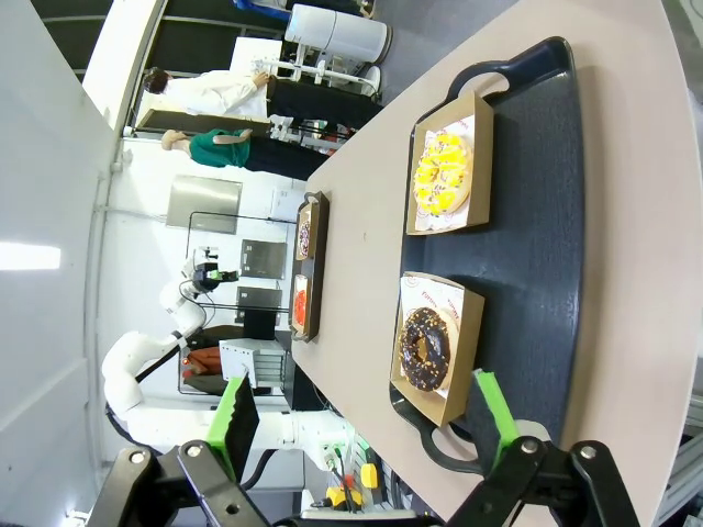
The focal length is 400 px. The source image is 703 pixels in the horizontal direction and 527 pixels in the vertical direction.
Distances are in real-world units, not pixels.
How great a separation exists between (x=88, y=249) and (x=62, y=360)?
3.918 feet

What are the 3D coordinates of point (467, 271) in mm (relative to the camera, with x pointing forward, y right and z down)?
(416, 123, -1)

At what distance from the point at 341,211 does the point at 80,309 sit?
364.0 centimetres

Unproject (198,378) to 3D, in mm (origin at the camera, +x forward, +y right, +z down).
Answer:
(3795, -1580, 1078)

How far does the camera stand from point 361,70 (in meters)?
3.259

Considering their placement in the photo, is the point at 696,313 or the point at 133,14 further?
the point at 133,14

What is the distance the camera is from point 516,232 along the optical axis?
348 millimetres

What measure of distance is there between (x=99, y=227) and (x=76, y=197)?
2.325 ft

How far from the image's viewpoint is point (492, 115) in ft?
1.238

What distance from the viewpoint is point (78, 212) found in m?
3.103

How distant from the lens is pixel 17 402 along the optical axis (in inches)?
76.90

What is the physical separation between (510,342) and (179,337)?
4.013 ft

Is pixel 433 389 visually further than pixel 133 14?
No

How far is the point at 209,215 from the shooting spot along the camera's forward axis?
4.220 meters

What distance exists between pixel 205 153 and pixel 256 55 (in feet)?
3.792

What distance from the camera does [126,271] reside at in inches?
152.86

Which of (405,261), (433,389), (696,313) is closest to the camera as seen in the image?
(696,313)

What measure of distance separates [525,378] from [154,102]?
209.62 inches

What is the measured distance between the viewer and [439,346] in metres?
0.402

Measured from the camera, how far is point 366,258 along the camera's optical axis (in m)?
0.714

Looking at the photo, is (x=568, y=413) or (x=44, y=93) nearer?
(x=568, y=413)

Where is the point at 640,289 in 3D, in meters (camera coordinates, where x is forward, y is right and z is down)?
(0.225, 0.199, 0.011)

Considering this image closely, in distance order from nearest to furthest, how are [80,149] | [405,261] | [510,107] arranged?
[510,107] → [405,261] → [80,149]
